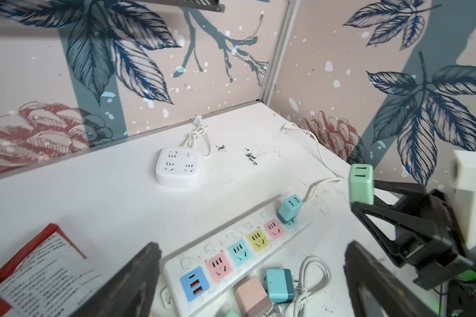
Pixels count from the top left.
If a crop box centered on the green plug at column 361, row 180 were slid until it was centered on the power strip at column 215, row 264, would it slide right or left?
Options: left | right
left
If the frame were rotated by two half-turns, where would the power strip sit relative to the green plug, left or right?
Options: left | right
left
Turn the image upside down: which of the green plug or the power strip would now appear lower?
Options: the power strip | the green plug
the green plug
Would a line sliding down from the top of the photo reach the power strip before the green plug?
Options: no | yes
no
